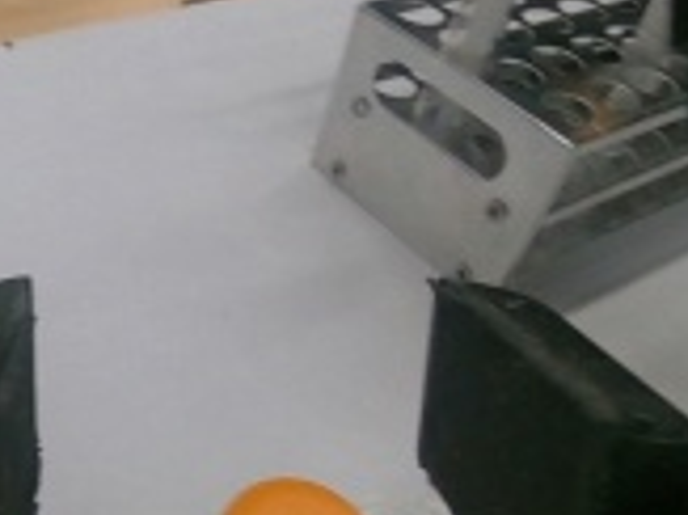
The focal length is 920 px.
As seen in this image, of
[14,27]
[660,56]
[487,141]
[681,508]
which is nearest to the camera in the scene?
[681,508]

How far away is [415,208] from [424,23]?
0.226 ft

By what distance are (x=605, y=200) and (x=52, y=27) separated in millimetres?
293

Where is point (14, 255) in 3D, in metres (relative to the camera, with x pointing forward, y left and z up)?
(0.314, 0.117, 0.002)

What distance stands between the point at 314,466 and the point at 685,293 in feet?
0.626

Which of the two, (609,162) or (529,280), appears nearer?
(609,162)

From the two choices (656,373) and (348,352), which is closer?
(348,352)

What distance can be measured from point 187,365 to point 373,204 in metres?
0.120

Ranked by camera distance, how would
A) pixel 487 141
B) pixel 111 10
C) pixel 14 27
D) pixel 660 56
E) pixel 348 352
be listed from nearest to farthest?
pixel 348 352 < pixel 487 141 < pixel 660 56 < pixel 14 27 < pixel 111 10

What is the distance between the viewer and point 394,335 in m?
0.336

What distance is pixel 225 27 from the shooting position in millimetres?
485

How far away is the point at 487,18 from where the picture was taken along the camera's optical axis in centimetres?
34.3

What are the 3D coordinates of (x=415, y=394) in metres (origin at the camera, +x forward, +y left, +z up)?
(0.317, -0.023, -0.046)

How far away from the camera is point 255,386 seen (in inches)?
11.75

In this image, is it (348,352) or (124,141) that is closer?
(348,352)

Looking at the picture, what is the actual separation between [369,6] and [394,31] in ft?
0.051

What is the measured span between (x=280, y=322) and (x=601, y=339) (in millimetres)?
121

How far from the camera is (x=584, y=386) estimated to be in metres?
0.082

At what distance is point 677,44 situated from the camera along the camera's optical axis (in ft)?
0.894

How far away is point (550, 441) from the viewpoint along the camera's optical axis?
84 millimetres

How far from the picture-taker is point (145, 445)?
0.268 metres

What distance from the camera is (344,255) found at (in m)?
0.364

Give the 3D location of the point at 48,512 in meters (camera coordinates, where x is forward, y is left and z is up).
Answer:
(0.240, 0.081, -0.071)
